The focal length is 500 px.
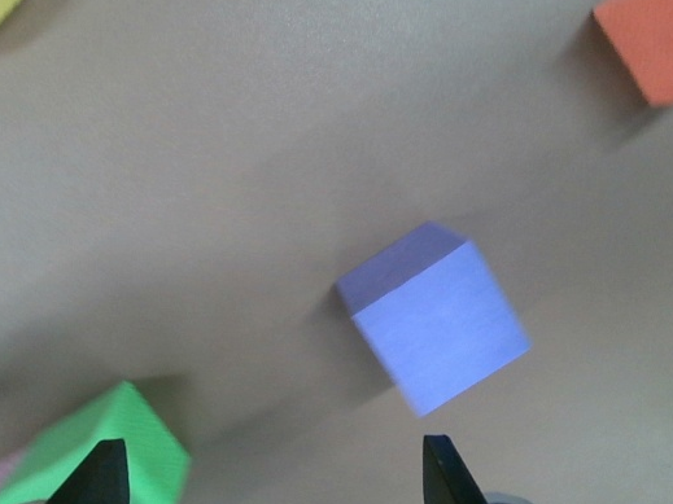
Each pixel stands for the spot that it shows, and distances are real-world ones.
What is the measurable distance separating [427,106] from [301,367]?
155 millimetres

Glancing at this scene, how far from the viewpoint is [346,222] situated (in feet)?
0.875

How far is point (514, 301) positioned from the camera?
0.942 feet

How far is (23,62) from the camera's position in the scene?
0.760 feet

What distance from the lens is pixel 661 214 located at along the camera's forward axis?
0.939 feet

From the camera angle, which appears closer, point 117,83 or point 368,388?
point 117,83

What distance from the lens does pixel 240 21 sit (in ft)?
0.788

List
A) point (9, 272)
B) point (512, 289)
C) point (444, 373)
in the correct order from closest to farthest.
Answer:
point (444, 373)
point (9, 272)
point (512, 289)

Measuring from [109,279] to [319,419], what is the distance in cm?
14.1

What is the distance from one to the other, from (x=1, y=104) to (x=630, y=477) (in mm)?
419

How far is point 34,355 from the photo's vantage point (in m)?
0.259

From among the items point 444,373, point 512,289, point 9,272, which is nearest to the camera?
point 444,373

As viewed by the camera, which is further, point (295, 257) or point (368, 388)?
point (368, 388)

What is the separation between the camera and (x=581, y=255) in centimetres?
28.6

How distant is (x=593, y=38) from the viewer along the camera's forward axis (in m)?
0.260

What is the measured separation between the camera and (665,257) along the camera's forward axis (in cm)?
29.3

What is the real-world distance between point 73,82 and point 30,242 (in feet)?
0.275

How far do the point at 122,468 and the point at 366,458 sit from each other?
186mm

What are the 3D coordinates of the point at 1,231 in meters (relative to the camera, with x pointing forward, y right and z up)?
(0.245, -0.170, 0.011)

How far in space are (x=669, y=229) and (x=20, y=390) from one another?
37.1 cm

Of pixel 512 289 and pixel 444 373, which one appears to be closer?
pixel 444 373

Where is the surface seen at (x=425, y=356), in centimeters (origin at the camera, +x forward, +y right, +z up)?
(22.4, 3.9, -4.7)

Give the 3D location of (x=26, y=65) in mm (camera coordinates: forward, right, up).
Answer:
(232, -148, 89)
